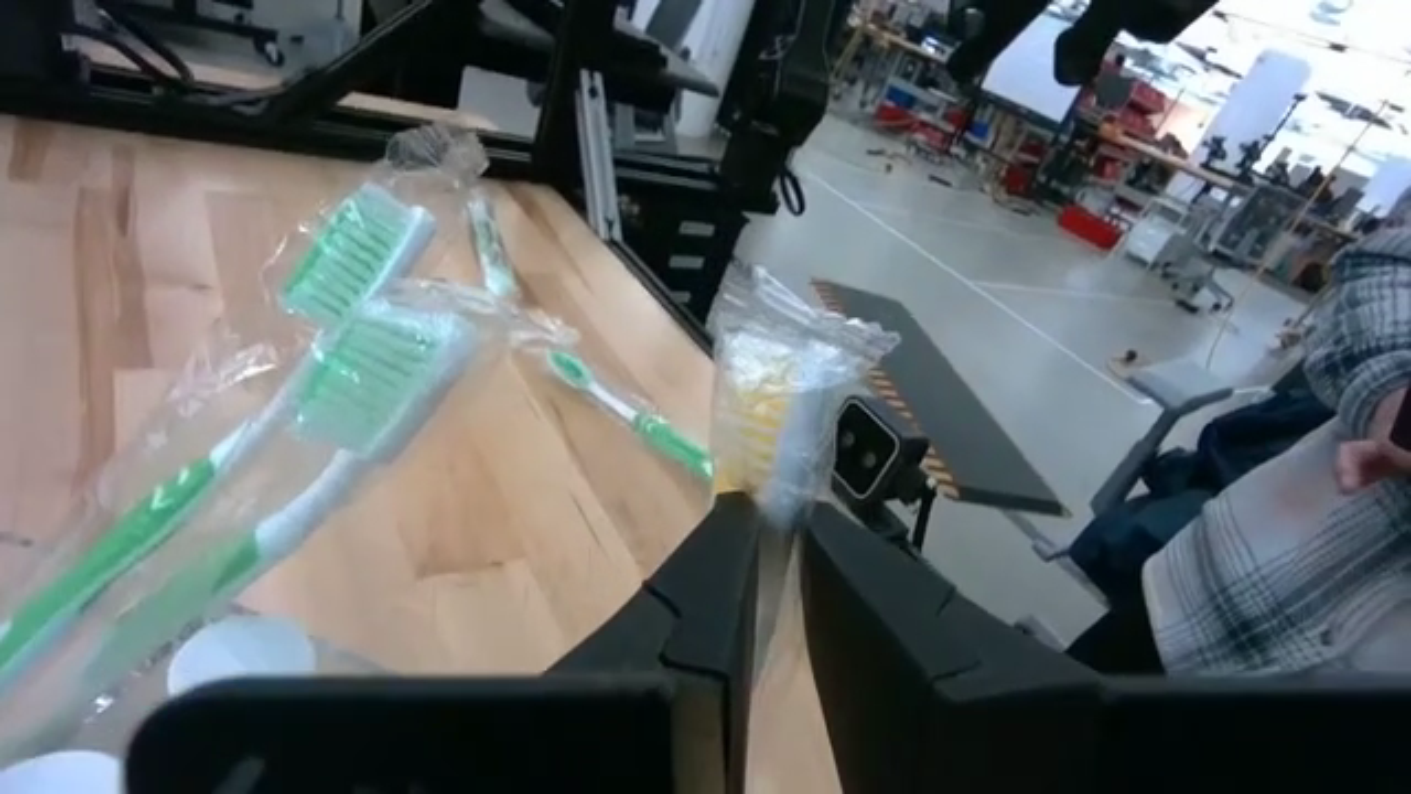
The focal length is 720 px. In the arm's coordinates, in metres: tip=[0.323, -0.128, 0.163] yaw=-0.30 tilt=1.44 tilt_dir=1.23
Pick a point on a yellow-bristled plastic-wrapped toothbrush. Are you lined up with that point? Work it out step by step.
Yellow-bristled plastic-wrapped toothbrush: pixel (777, 420)
Going straight down, the gripper lands at: (777, 529)
Offset right in the image ≈ -0.005 m
Offset up in the image ≈ 0.007 m
Image right, in the arm's axes = (cos(yaw), sin(yaw)) = (cos(-0.30), sin(-0.30)) = (0.955, -0.296)
Image up, in the arm's axes = (-sin(yaw), cos(yaw)) = (0.296, 0.955)
Move = offset right · image right + offset up · image up = -0.005 · (0.955, -0.296) + 0.007 · (0.296, 0.955) = (-0.003, 0.008) m
Target = tip + move = (0.323, -0.128) + (-0.003, 0.008) = (0.320, -0.120) m
Length of the move = √((-0.003)² + 0.008²) = 0.009 m
Lined up (within 0.02 m)? 0.009 < 0.02, so yes
